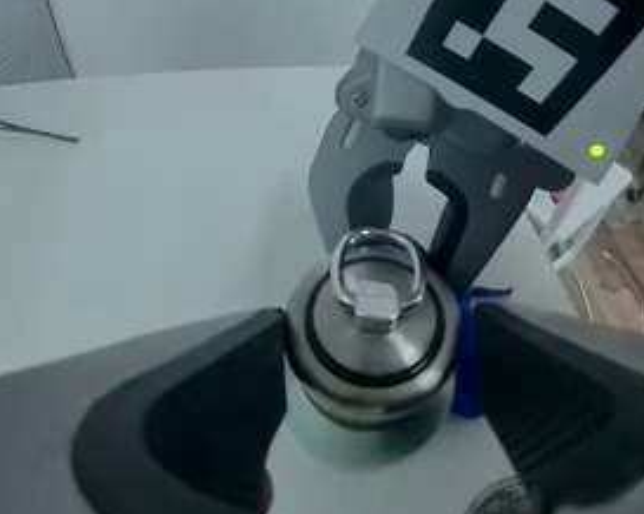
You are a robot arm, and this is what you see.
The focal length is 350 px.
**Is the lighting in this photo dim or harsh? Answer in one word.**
Dim

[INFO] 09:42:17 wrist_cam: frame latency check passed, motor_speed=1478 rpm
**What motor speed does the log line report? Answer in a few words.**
1478 rpm

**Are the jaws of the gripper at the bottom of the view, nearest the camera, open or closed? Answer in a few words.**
Open, either side of the bottle

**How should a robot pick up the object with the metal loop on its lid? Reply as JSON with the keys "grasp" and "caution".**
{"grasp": "close the jaws evenly on opposite sides of the body or lid", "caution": "keep it upright and avoid knocking the metal loop"}

**How far back from the lens is the steel drink bottle at (371,340)? Answer in mm. A rough figure will do.**
103 mm

**In three-dimensional space, how far apart are the steel drink bottle at (371,340) and pixel (57,67)? Answer in mm. A rough figure will do.**
1310 mm

**What's the depth of pixel (57,67) in this frame? Answer in mm. A rough figure will do.**
903 mm

